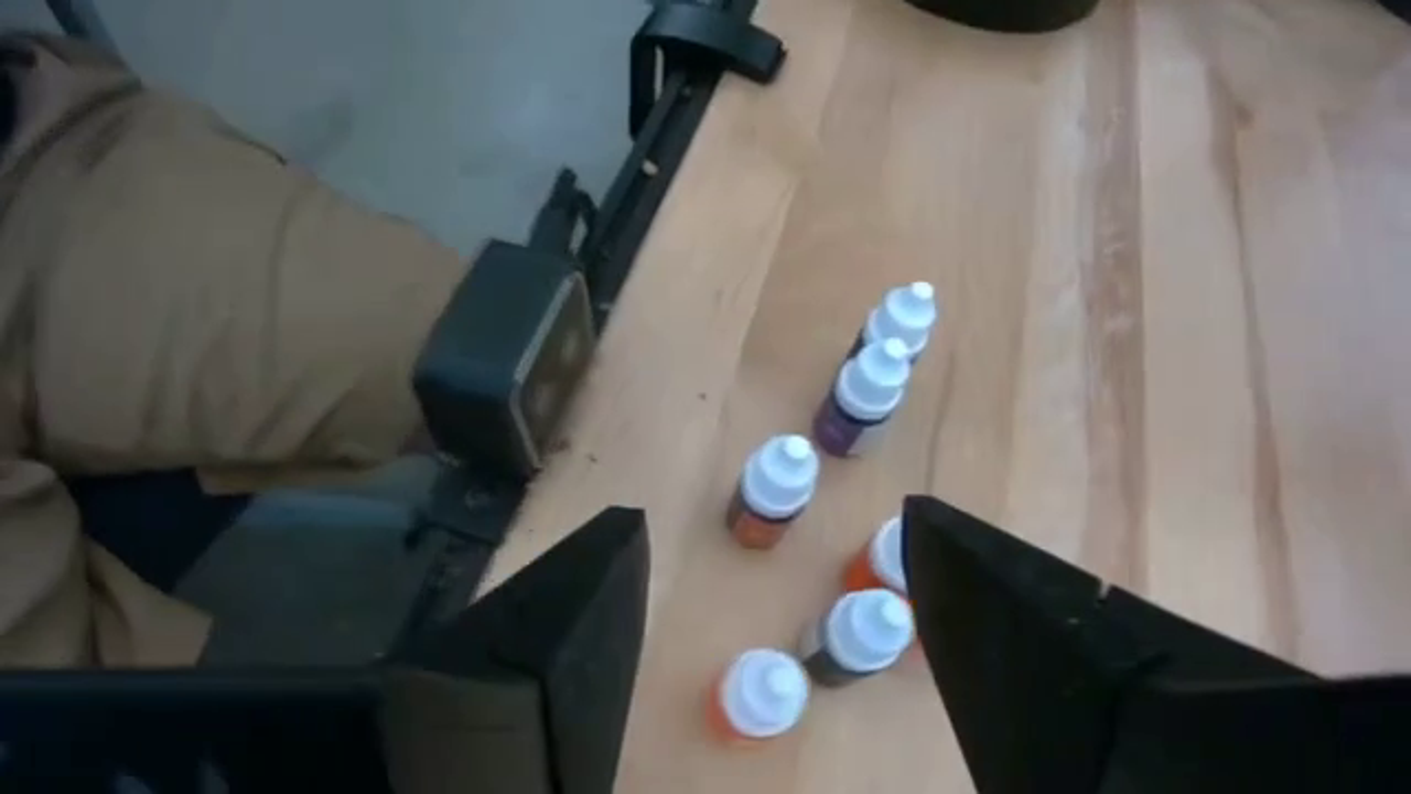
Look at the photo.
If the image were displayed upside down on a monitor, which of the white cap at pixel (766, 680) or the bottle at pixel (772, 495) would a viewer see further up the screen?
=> the white cap
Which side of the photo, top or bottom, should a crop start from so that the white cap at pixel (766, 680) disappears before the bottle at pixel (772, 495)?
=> bottom
